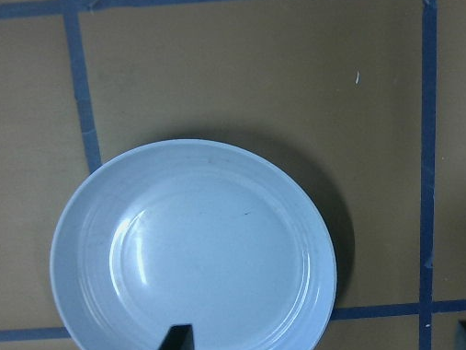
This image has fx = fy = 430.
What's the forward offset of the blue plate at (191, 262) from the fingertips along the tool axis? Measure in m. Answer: Approx. 0.158 metres
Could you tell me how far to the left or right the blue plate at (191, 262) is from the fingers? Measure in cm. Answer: 8.6 centimetres to the left
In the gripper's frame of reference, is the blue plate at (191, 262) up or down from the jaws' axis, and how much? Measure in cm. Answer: 2.3 centimetres down
